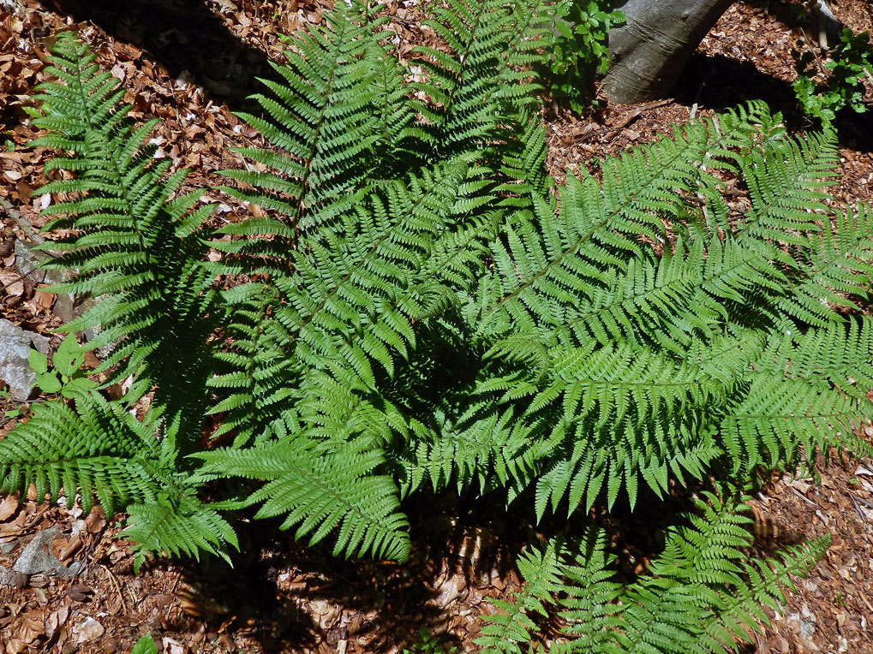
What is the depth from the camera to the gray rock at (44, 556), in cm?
233.6
